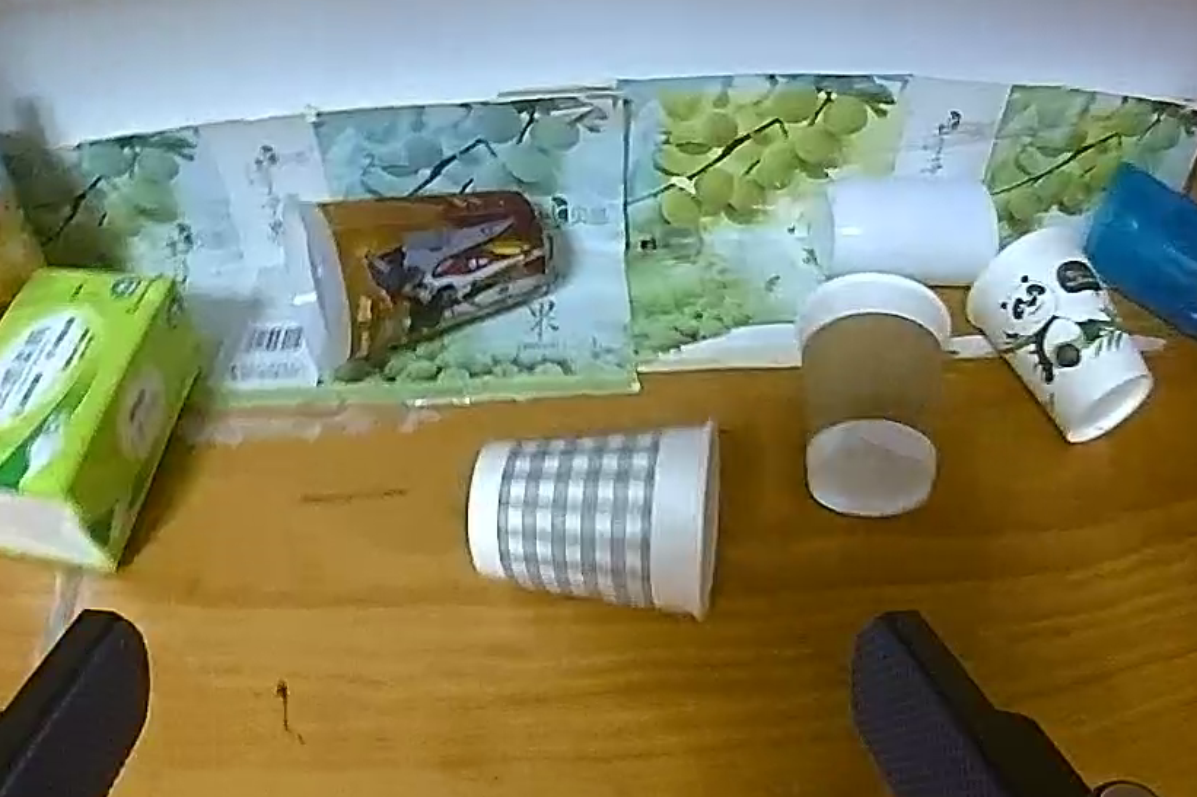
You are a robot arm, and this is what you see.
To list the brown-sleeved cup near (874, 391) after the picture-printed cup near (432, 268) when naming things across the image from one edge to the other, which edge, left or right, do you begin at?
left

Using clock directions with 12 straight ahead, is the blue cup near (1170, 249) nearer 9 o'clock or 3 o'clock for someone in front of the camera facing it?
9 o'clock

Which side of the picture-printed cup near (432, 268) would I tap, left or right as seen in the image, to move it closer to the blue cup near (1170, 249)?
left

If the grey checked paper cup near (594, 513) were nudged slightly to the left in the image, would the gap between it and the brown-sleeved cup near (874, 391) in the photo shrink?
no

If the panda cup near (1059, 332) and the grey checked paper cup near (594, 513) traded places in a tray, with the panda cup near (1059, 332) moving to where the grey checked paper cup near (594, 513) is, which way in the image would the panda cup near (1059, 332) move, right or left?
left

